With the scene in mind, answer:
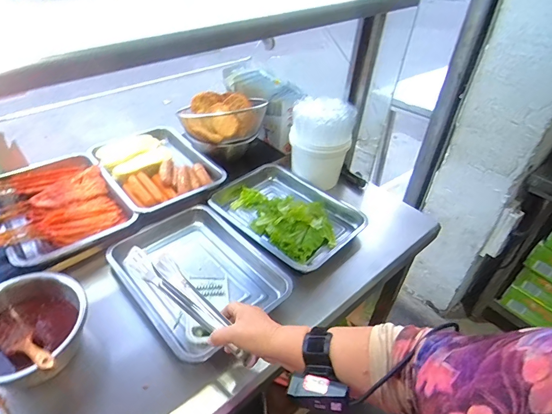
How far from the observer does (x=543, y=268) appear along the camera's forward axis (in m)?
1.438

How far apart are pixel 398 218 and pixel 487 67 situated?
2.061ft

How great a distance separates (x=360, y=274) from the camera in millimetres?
872

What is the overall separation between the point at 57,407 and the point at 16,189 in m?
0.530

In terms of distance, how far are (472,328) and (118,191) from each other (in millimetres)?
1653

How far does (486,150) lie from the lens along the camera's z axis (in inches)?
51.70

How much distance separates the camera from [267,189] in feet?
3.504

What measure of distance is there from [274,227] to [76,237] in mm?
432

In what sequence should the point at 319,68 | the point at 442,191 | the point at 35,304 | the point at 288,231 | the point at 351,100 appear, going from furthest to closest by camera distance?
the point at 442,191 → the point at 319,68 → the point at 351,100 → the point at 288,231 → the point at 35,304

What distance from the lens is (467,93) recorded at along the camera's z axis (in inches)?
49.94

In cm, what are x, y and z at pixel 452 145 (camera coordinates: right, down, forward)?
(65.3, -22.8, 138.0)

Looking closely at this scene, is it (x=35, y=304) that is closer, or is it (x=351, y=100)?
(x=35, y=304)

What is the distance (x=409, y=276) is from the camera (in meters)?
1.766

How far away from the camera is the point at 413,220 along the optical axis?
99.0 centimetres

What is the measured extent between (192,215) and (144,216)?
116mm

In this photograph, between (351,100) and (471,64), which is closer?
(351,100)

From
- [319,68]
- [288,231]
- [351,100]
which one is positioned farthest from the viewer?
[319,68]

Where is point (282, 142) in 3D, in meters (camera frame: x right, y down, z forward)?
(0.019, -0.197, 1.117)

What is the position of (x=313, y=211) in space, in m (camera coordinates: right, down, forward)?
(0.094, 0.012, 0.940)

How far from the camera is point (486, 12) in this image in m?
1.076

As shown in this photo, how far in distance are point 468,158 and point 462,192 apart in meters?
0.139

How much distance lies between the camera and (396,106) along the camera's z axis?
1.748 m

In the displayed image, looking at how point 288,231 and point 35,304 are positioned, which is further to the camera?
point 288,231
